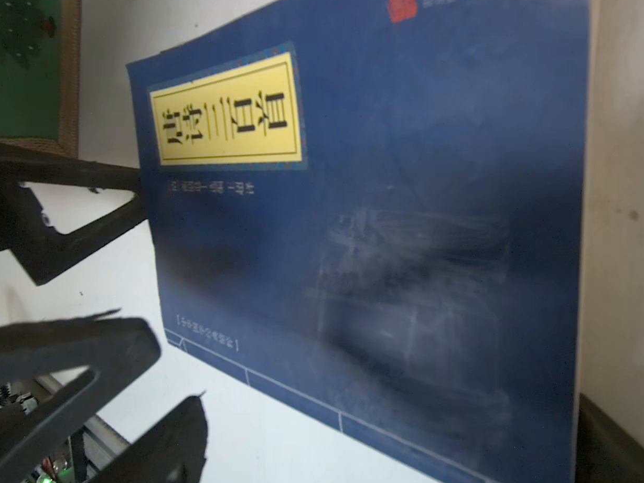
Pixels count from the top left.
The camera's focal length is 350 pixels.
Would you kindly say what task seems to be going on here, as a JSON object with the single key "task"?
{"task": "possibly reaching towards a book with a gripper"}
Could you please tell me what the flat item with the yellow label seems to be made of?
Paper or thin card
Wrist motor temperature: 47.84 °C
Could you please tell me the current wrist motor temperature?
47.84 °C
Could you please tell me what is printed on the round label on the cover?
The label on the cover is actually rectangular, and it bears large Chinese characters.
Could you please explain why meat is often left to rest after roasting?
Resting lets the juices settle back through the meat, so less is lost when it is carved.
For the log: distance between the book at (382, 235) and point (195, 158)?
Estimated: 89 mm.
